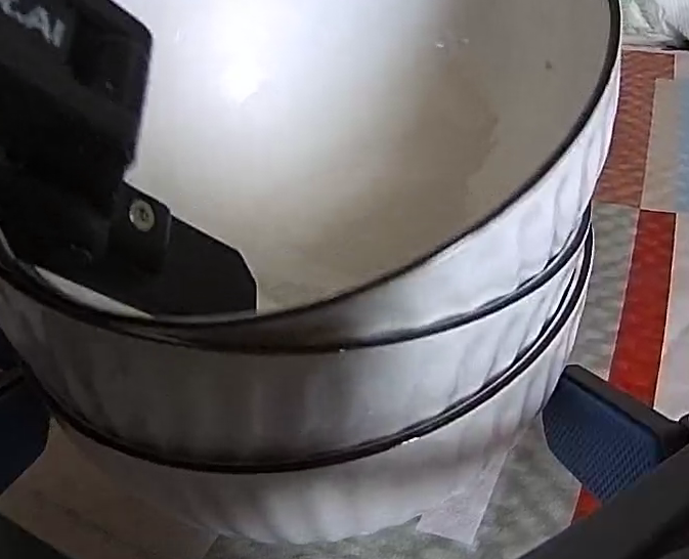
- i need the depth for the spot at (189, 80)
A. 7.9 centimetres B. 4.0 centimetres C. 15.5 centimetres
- C
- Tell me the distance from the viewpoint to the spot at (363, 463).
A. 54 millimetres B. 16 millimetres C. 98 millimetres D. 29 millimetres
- C
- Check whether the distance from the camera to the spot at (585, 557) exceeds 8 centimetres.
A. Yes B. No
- B
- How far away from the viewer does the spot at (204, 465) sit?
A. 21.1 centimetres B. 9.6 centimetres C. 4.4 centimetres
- B
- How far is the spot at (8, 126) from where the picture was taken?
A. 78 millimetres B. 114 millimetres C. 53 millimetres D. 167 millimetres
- A
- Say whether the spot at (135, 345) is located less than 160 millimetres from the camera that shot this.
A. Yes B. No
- A
